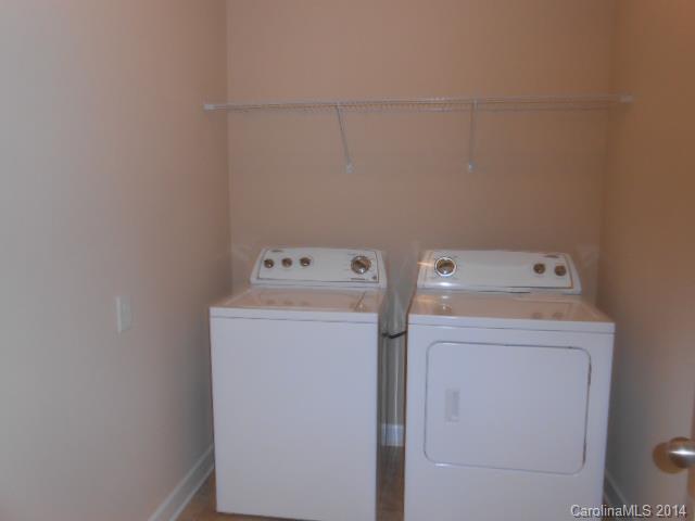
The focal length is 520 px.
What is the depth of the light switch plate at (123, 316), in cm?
180.8
